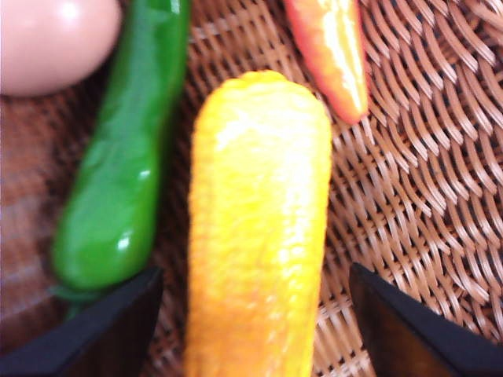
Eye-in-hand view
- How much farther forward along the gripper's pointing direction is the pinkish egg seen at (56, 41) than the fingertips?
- 3.3 centimetres
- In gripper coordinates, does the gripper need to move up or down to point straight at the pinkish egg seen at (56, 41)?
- up
